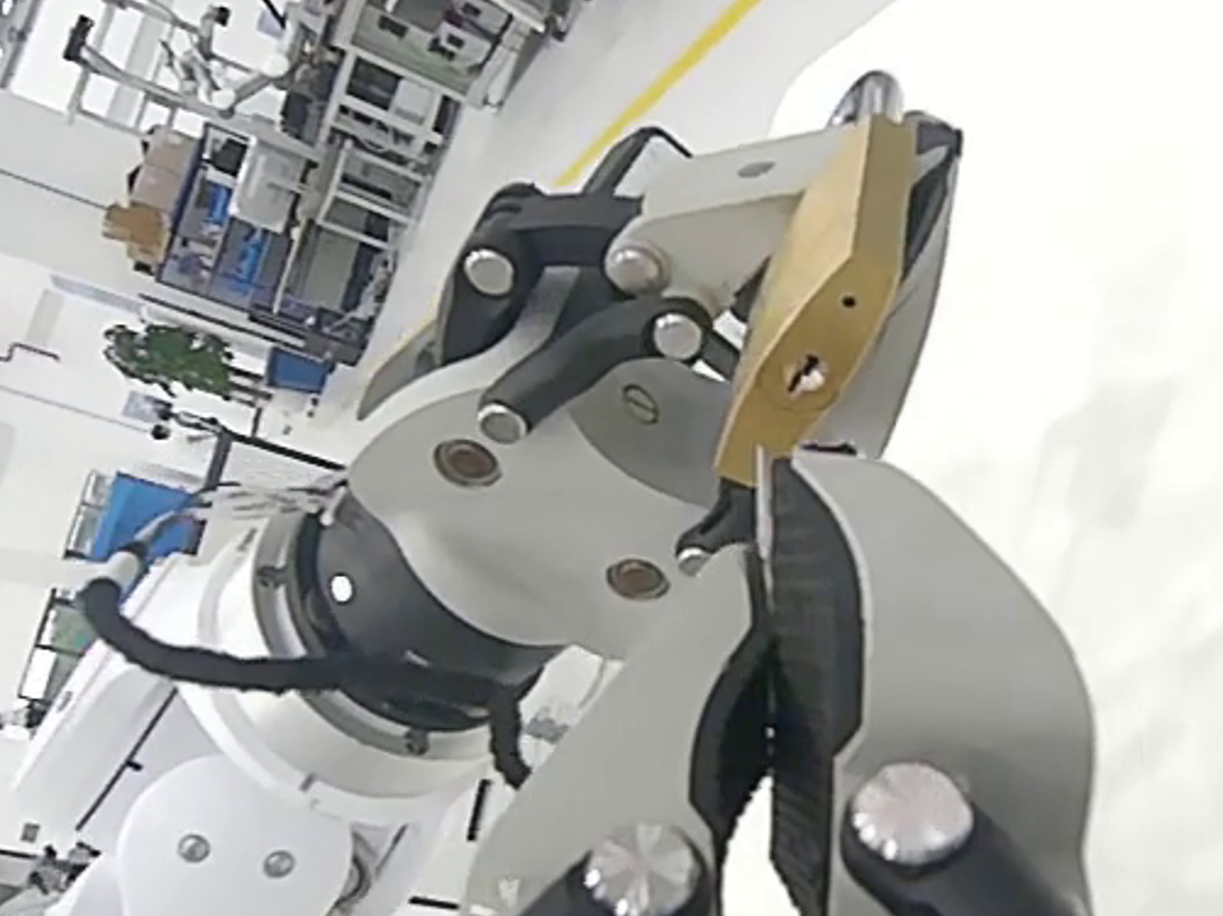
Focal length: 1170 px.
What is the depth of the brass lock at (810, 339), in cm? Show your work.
True size ≈ 5.5 cm
Opposite edges: (760, 473), (893, 118)
Apparent size = √((893 − 760)² + (473 − 118)²) = 379 px
Depth = focal length × true size ÷ apparent size = 1170 × 5.5 ÷ 379 = 17.0 cm
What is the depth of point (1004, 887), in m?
0.08
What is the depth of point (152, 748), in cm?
27.7
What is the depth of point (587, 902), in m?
0.08
